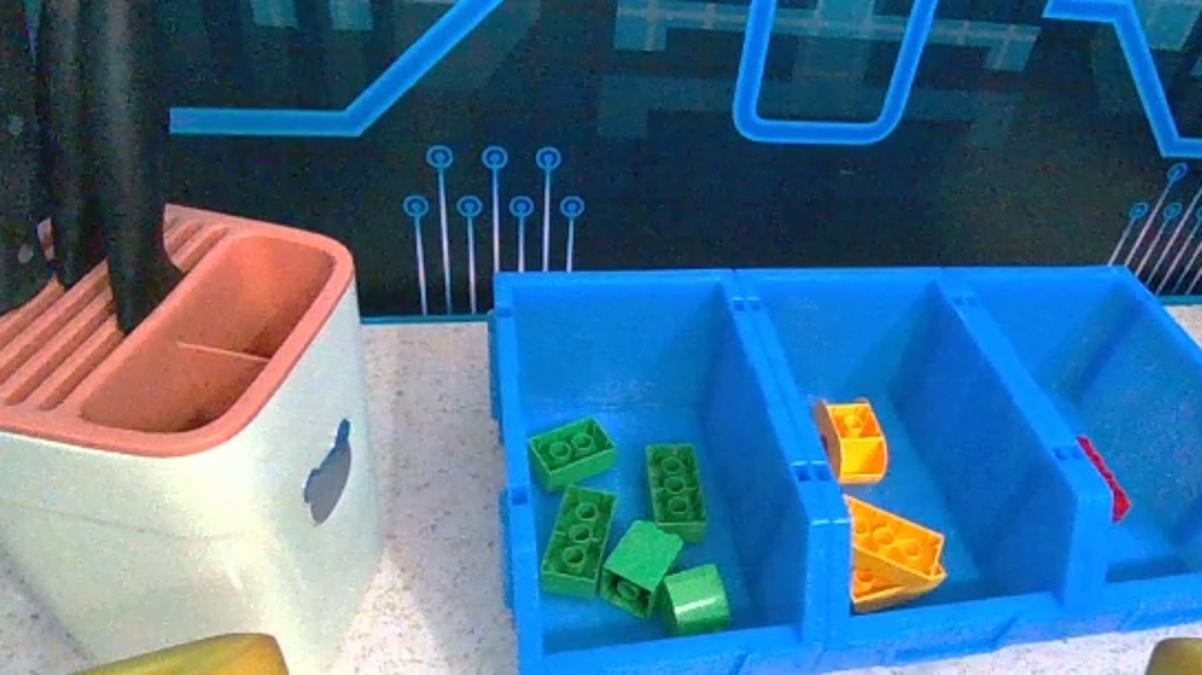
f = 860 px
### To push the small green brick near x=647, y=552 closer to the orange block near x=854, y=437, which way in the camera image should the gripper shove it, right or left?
right

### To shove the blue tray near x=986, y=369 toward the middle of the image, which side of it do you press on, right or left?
right

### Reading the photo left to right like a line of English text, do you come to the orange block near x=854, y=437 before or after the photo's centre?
after

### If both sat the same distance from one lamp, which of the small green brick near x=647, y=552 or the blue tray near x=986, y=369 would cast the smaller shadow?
the small green brick

